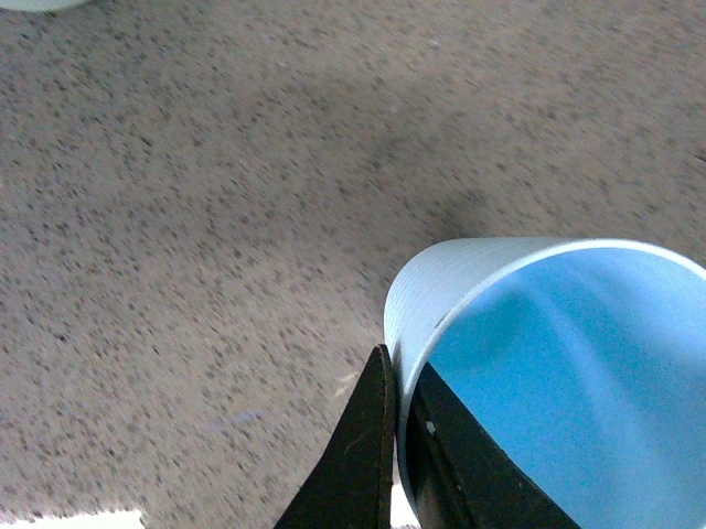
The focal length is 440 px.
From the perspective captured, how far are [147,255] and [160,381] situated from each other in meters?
0.052

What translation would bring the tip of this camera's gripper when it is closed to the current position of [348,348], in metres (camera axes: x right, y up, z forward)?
(-0.011, -0.011, 0.084)

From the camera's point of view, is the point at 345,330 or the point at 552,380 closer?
the point at 552,380

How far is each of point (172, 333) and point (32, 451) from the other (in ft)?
0.237

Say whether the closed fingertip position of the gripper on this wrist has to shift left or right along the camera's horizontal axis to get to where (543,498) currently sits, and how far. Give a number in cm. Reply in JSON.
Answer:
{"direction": "right", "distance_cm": 1.7}

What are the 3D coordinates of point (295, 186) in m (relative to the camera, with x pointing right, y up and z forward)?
(-0.024, 0.035, 0.185)

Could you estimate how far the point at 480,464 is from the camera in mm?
65

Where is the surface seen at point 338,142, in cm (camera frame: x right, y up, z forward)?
(-0.6, 5.4, 18.7)

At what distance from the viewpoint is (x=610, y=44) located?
19.7cm

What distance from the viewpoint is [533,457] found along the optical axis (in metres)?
0.124

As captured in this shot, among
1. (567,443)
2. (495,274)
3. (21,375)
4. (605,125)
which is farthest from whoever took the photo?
(605,125)

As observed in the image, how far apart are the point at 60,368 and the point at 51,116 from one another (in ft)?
0.337

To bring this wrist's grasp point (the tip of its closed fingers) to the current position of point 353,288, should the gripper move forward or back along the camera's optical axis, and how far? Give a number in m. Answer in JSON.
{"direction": "forward", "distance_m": 0.084}

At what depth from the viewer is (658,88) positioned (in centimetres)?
19.8

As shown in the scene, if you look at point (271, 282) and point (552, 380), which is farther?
point (271, 282)

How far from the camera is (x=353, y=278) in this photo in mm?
186

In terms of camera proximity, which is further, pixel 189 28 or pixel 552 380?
pixel 189 28

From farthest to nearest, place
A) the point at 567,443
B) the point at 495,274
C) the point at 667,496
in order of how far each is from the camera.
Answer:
the point at 567,443 > the point at 667,496 > the point at 495,274

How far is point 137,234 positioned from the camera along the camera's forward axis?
17.9 centimetres

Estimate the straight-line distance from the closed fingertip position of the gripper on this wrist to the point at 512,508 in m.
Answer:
0.047

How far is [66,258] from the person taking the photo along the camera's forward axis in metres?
0.177

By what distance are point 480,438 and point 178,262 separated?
0.482 ft

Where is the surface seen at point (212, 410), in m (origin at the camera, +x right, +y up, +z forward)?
(-0.058, -0.058, 0.181)

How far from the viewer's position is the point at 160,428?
7.05 inches

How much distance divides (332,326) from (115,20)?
0.156 m

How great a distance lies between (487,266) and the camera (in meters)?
0.082
